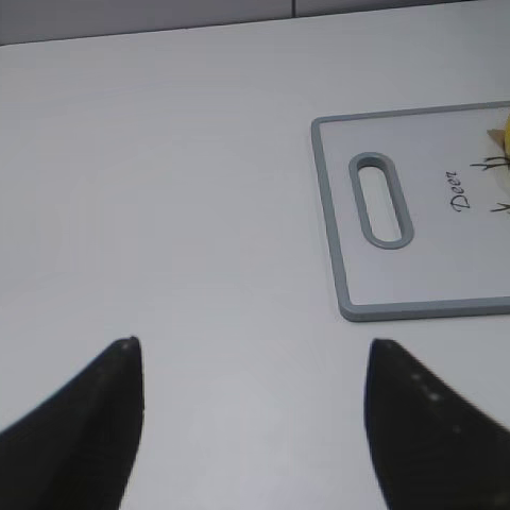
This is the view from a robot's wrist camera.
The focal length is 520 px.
lateral move to align with the cutting board near [444, 236] (centimeters; positive means left) = -15.6
fingertips to the cutting board near [444, 236] along approach axis (centimeters) = 28.3
